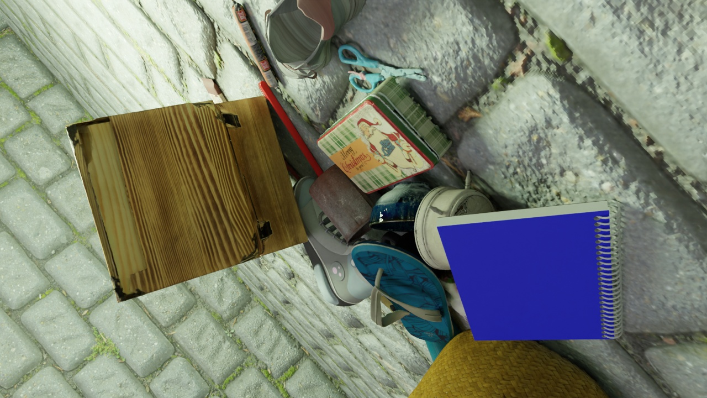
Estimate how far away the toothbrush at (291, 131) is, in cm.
90.1
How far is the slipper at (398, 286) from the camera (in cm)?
76.3
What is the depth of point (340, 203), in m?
0.766
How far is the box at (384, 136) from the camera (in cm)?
66.5
